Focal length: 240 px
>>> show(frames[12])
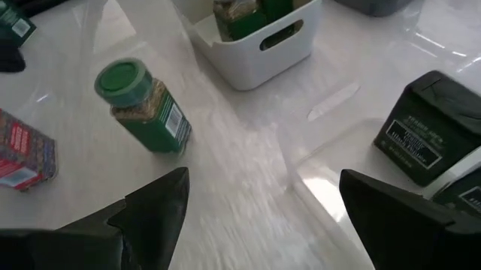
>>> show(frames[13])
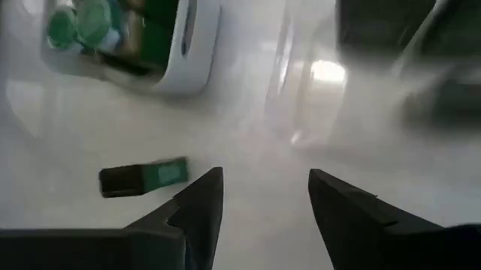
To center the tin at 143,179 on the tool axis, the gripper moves 109 mm left and 70 mm down.
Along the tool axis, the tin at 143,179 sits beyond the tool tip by 116 mm.
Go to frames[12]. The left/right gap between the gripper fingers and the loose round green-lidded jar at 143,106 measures 95 mm left.
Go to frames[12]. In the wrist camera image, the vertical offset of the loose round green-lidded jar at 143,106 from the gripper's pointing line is 7 mm up.
